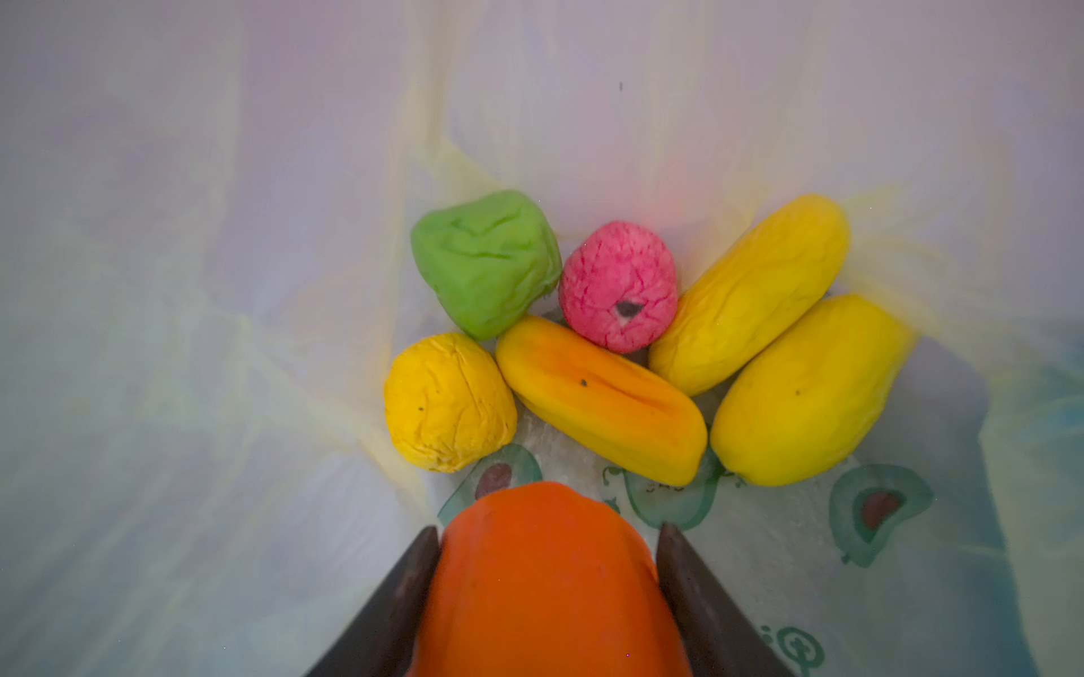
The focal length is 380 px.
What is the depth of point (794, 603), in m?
0.18
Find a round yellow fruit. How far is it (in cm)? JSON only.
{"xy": [449, 405], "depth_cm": 18.0}
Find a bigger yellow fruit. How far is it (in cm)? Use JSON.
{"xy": [803, 403], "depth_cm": 17.4}
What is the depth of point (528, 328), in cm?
21.1
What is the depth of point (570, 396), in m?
0.19
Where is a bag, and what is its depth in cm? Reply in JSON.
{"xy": [175, 393], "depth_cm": 27.5}
